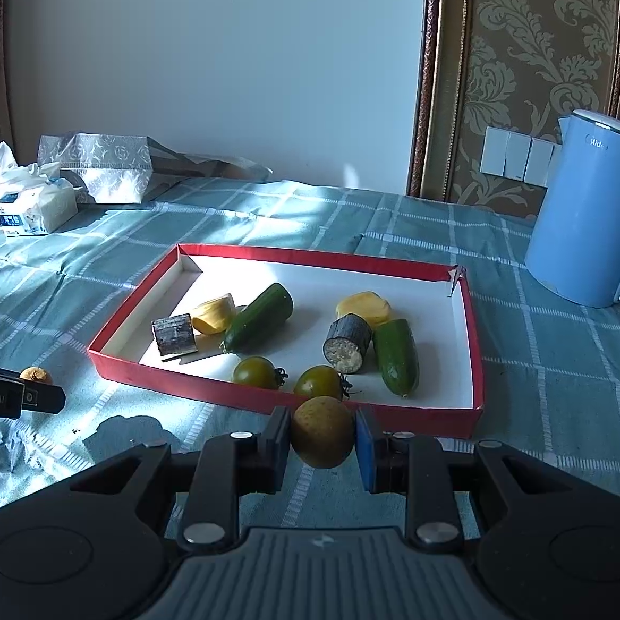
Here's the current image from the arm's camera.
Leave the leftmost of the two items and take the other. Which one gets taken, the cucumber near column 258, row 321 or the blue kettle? the blue kettle
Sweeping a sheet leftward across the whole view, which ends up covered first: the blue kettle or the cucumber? the blue kettle
